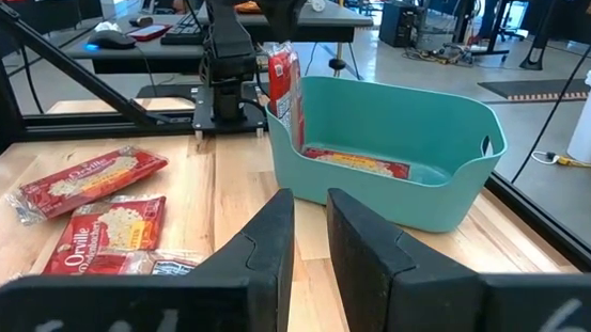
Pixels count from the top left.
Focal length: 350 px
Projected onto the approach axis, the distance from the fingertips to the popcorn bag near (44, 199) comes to 0.27 m.
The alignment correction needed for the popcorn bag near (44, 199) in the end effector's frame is 0.30 m left and 0.16 m down.
